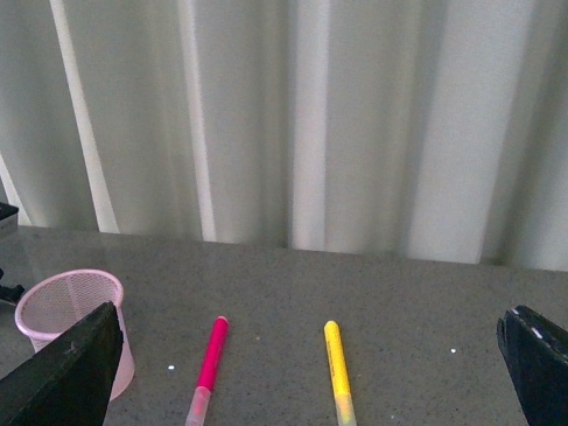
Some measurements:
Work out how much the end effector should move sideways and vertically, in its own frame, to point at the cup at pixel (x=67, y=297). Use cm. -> Left: 20.0 centimetres, down: 22.2 centimetres
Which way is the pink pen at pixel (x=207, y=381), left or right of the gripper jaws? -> Left
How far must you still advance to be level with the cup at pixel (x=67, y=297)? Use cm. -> 27.0 centimetres
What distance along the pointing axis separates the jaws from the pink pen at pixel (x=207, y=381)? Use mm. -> 232 millimetres
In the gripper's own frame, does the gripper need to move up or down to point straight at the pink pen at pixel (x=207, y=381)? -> Down
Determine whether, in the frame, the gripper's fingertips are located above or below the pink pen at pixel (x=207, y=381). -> Above
